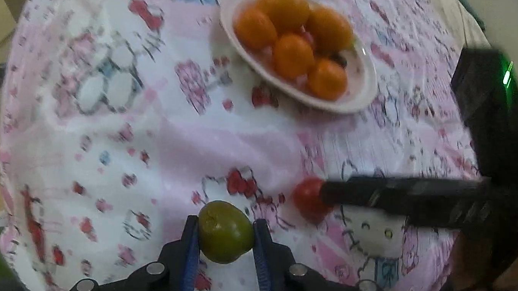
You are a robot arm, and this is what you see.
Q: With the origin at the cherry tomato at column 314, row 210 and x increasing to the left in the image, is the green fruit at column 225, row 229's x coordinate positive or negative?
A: positive
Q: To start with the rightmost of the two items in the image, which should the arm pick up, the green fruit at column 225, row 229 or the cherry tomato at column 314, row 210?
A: the cherry tomato
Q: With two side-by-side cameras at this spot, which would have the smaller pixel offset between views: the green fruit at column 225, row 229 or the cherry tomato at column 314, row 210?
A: the cherry tomato
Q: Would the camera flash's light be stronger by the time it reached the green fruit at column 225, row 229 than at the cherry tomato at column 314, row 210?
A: yes
